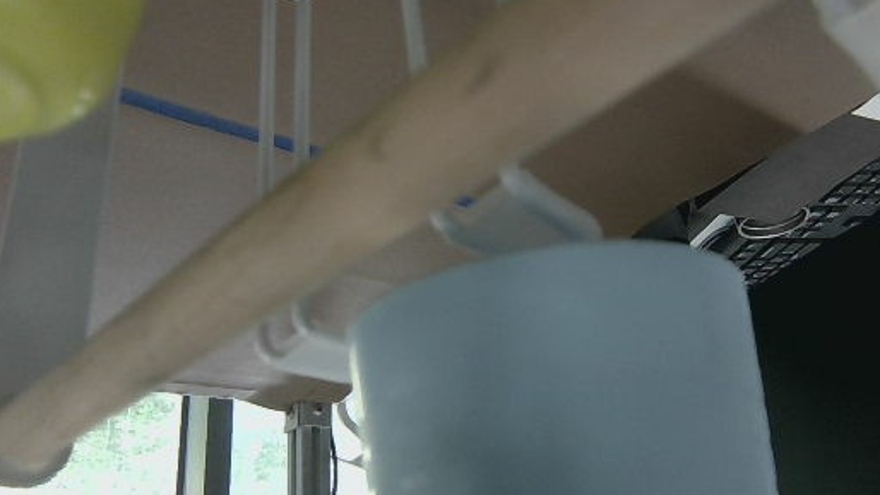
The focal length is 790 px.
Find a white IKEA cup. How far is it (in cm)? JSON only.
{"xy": [565, 430], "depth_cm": 9.6}
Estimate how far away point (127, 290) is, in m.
0.497
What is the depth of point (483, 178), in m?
0.081
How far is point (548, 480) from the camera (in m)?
0.095
